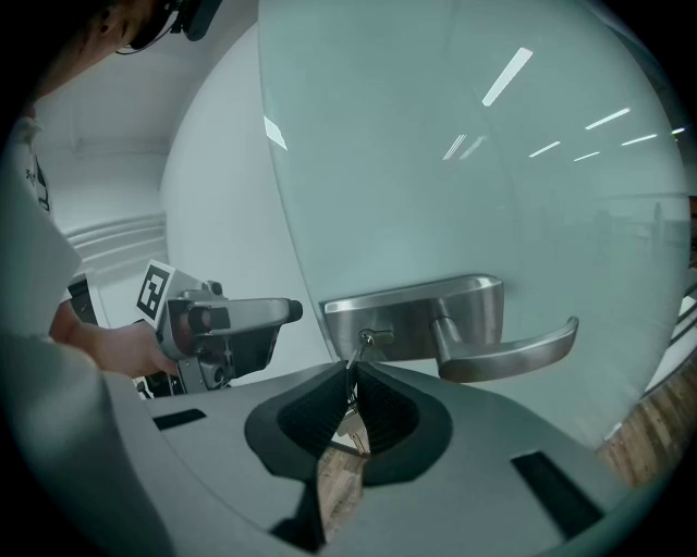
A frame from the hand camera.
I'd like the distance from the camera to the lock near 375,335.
6.2 in
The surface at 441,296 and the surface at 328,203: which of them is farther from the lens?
The surface at 328,203
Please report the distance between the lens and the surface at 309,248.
6.9 in
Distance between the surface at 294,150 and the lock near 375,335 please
8.7 in
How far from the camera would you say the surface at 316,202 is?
6.3 in
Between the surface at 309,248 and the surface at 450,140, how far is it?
6.9 in
